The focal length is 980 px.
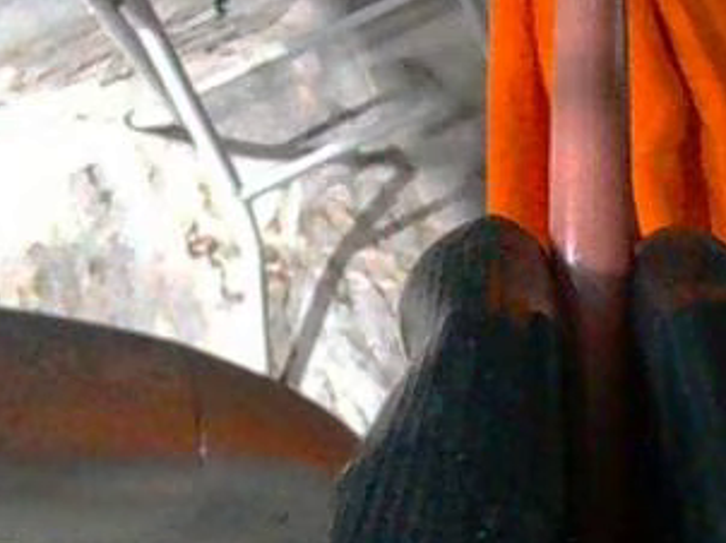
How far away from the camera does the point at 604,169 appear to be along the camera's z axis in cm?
9.4

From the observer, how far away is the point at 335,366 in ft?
3.398

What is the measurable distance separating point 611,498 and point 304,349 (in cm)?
98.8

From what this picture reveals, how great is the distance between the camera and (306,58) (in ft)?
4.478

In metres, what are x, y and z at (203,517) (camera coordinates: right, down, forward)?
(-0.066, 0.105, 0.430)

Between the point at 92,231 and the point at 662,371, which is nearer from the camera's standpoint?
the point at 662,371

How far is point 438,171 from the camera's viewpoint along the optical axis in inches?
45.66

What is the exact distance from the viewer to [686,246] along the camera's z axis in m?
0.086

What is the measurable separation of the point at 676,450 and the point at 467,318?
19 millimetres

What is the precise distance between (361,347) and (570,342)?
95.7 cm

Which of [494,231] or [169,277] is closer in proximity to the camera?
[494,231]

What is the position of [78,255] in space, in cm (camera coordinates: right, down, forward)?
(-34.6, -2.0, 127.5)

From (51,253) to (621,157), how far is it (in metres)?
1.268

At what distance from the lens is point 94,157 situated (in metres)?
1.382

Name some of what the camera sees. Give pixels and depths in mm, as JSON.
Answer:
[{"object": "pink bar", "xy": [580, 116], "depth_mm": 97}]

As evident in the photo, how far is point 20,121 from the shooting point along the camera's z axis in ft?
4.882

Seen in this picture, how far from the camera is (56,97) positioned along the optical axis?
4.906 feet

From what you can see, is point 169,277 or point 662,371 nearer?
point 662,371
